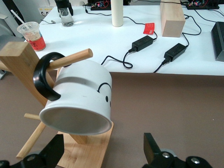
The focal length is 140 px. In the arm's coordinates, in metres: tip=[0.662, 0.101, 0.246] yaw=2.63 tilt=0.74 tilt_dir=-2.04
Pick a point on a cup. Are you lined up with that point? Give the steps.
Cup: at (82, 98)
Going straight down, the gripper lands at: (114, 165)
Error right in the picture: about -0.023 m
Error up in the picture: about 0.034 m
Picture right, in the arm's axes = (cos(yaw), sin(yaw)) = (cos(2.63), sin(2.63)) = (-0.872, 0.490)
Picture up, in the arm's axes = (-sin(yaw), cos(yaw)) = (-0.490, -0.872)
Move = error right * picture right + error up * picture up = -0.023 * (-0.872, 0.490) + 0.034 * (-0.490, -0.872) = (0.003, -0.041) m
Goal = tip + move = (0.662, 0.101) + (0.003, -0.041) = (0.665, 0.060) m
Length of the move = sqrt(0.003^2 + (-0.041)^2) = 0.041 m
Lined up (within 0.02 m)? 0.041 >= 0.02, so no
